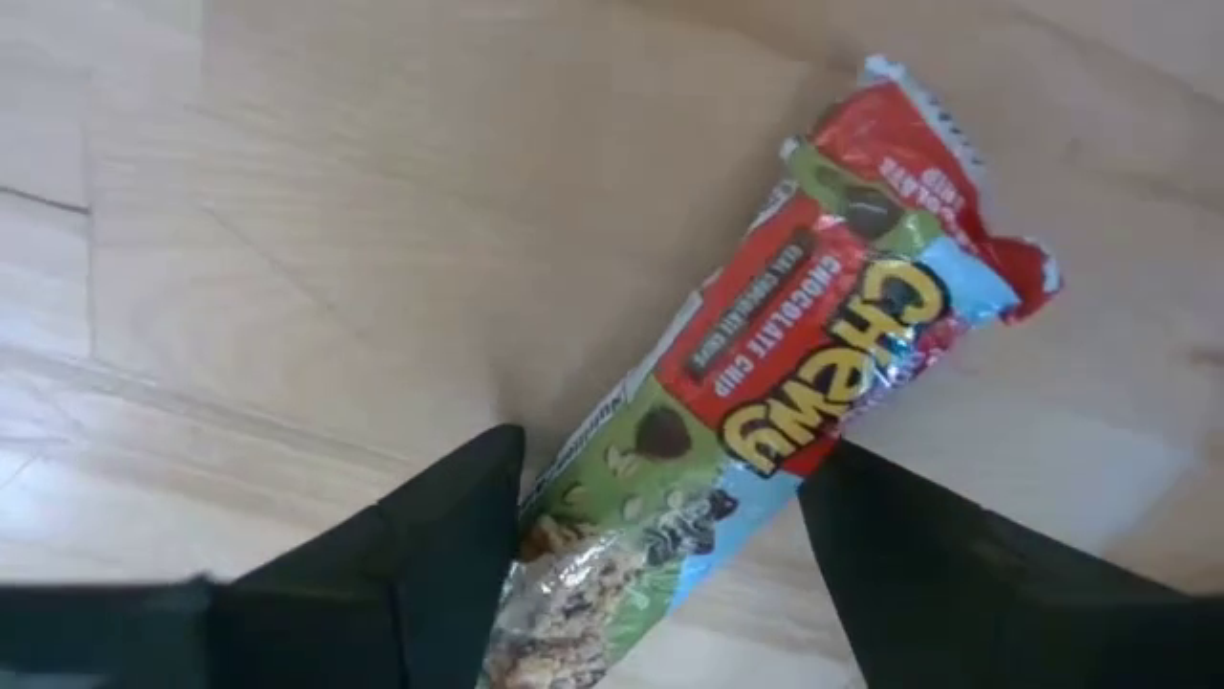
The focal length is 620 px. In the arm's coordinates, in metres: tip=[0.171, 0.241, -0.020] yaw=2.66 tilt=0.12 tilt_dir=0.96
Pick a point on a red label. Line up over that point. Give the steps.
Red label: at (765, 410)
Spot straight below the gripper: (669, 449)
Error right in the picture ≈ 0.010 m
Error up in the picture ≈ 0.021 m
Picture right, in the arm's axes = (cos(yaw), sin(yaw)) = (cos(2.66), sin(2.66)) = (-0.886, 0.463)
Picture up, in the arm's axes = (-sin(yaw), cos(yaw)) = (-0.463, -0.886)
Move = error right * picture right + error up * picture up = 0.010 * (-0.886, 0.463) + 0.021 * (-0.463, -0.886) = (-0.019, -0.014) m
Goal = tip + move = (0.171, 0.241) + (-0.019, -0.014) = (0.152, 0.227) m
Distance to move = sqrt((-0.019)^2 + (-0.014)^2) = 0.024 m
Lined up before the move (within 0.02 m)? 0.024 >= 0.02, so no
